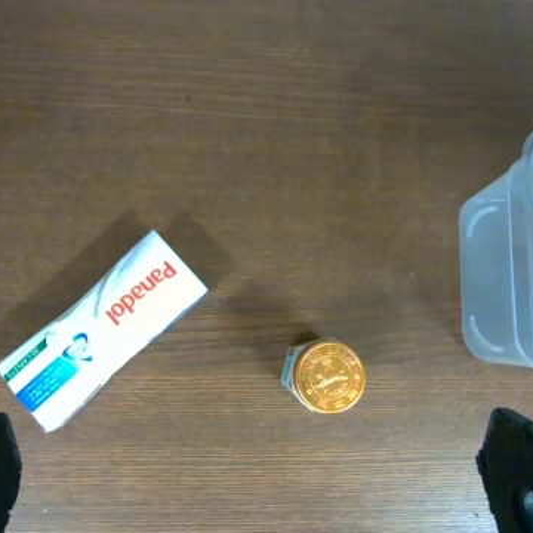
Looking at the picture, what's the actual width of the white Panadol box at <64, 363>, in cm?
4.4 centimeters
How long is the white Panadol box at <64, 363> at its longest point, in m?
0.118 meters
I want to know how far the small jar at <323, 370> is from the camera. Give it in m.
0.262 meters
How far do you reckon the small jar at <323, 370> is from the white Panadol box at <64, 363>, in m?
0.145 meters
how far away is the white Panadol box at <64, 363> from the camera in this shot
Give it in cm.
27.1 centimeters
